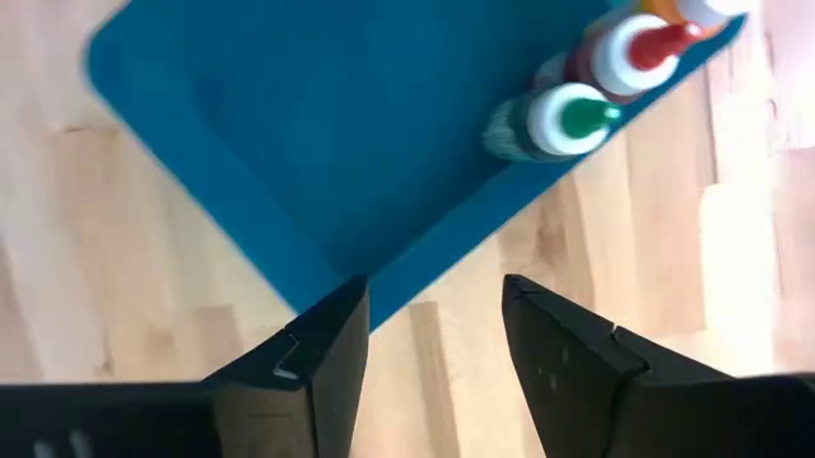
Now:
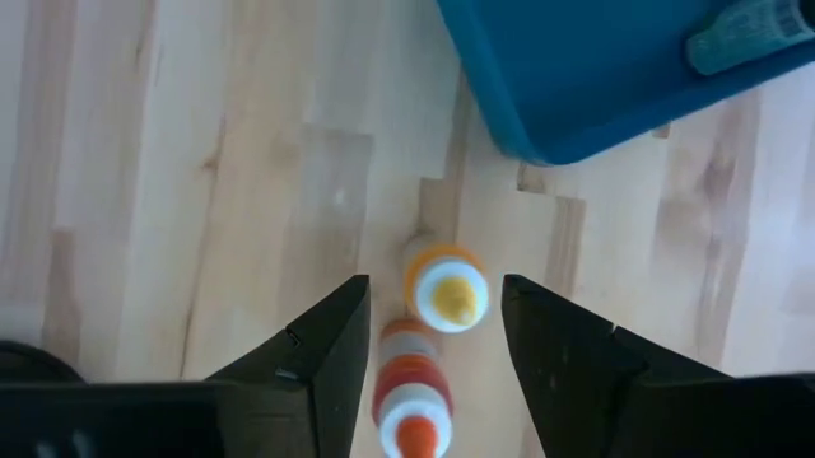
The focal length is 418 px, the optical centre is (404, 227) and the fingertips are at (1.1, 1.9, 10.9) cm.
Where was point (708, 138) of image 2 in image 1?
[532, 211]
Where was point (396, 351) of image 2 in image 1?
out of view
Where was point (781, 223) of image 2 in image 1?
[622, 264]
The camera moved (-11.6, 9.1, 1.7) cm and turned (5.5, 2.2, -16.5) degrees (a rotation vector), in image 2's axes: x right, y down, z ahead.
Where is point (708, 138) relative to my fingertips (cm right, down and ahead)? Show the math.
Match in image 1: (532, 211)
Lens distortion: small
With the camera's turn undone = (532, 211) rotated by (-5.5, -2.2, 16.5) degrees = (509, 285)
Parallax in x = 509 - 708 = -199 px
Pixels from centre = 509 - 404 = 105 px
Depth = (focal length × move right - pixels from centre × move ahead) / parallax = (418 × (-11.6) - 105 × 1.7) / (-199) = (-4848.8 - 178.5) / (-199) = -5027.3 / (-199) = 25.3 cm
Right of the camera ≈ 18.7 cm
Down from the camera ≈ -5.5 cm
From the fingertips = (right, down, depth) - fingertips = (18.7, -5.5, 25.3) - (1.1, 1.9, 10.9) = (17.6, -7.4, 14.4) cm
Would closing now pinch that exact spot? no
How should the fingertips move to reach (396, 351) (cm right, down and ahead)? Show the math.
Match in image 1: out of view, so can't triangulate
Estimated depth ≈ 19.9 cm
Right of the camera = (x - centre x) × depth / focal length = (396 - 404) × 19.9 / 418 = -0.4 cm
Down from the camera = (y - centre y) × depth / focal length = (351 - 227) × 19.9 / 418 = 5.9 cm
From the fingertips = (right, down, depth) - fingertips = (-0.4, 5.9, 19.9) - (1.1, 1.9, 10.9) = (-1.5, 4.0, 9.0) cm
Would closing now pinch that exact spot? no
